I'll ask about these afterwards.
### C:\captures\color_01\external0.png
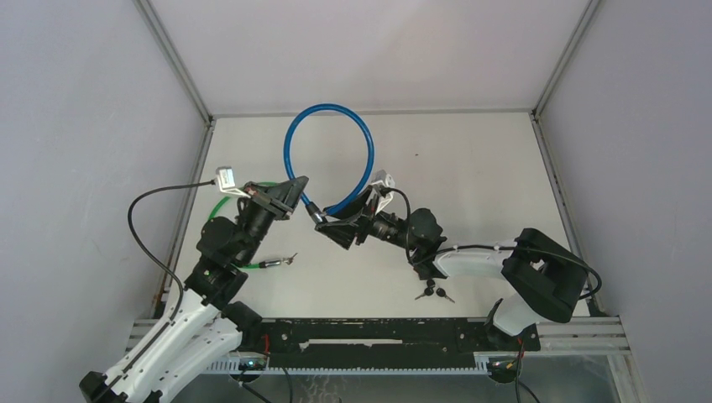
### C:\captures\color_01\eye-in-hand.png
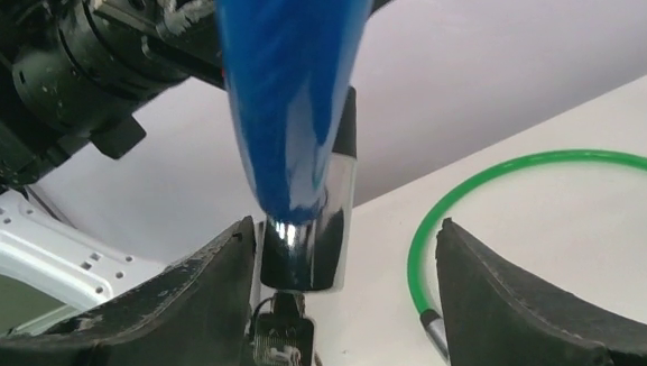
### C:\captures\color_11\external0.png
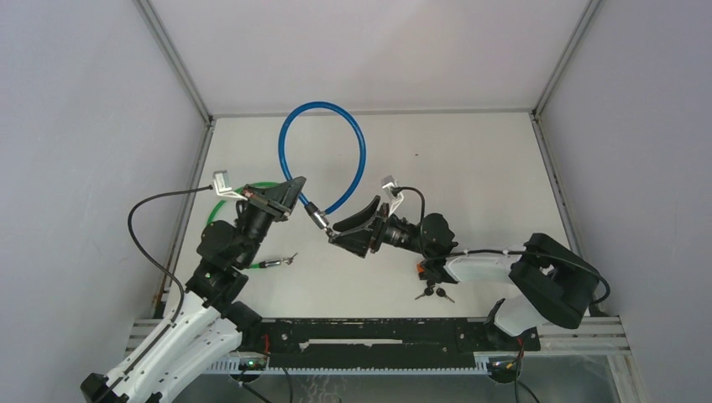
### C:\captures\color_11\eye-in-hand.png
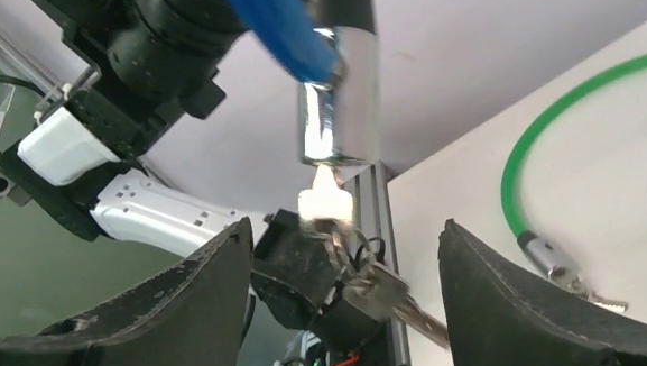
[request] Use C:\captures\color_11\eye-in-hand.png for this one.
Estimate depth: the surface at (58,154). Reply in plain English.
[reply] It's 0.432 metres away.
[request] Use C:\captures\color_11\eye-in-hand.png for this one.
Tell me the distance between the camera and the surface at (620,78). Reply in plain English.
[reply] Roughly 0.508 metres.
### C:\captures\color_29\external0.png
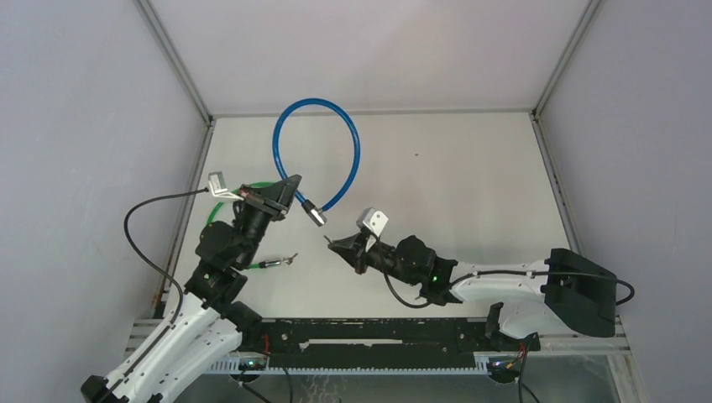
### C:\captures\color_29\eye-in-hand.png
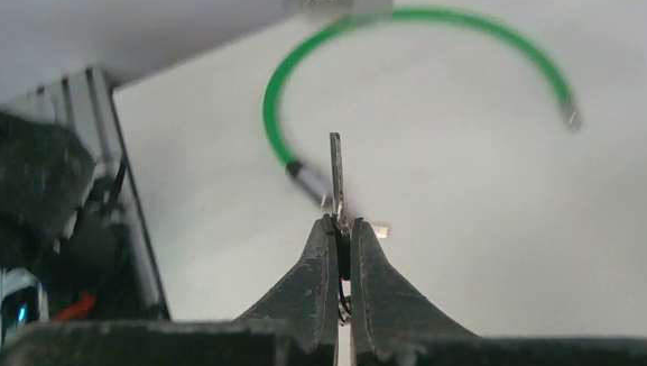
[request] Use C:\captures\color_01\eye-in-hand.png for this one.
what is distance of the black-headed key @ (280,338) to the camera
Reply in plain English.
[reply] I'd estimate 0.133 metres.
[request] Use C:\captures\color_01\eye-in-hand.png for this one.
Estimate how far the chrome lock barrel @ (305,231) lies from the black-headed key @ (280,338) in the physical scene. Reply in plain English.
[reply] Straight line: 0.030 metres.
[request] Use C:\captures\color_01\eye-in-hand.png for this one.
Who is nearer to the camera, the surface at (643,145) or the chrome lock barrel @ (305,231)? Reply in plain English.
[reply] The chrome lock barrel @ (305,231) is in front.
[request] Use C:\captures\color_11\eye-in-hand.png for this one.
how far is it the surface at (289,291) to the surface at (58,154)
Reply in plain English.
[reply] Best guess: 0.234 metres.
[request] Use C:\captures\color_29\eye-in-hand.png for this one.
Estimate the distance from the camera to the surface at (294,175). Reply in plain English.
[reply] 0.416 metres.
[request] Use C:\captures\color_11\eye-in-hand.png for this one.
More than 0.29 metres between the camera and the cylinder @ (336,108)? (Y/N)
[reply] N
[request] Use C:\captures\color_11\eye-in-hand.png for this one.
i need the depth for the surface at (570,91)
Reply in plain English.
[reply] Approximately 0.545 metres.
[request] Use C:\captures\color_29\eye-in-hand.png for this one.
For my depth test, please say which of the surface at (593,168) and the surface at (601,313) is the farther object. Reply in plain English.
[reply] The more distant is the surface at (593,168).
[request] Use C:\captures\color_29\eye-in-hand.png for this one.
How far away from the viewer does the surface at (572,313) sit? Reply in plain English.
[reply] 0.313 metres, roughly.
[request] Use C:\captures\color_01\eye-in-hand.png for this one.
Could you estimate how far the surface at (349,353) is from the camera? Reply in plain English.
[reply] Around 0.463 metres.
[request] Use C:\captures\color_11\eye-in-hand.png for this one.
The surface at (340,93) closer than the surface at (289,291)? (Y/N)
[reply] Y
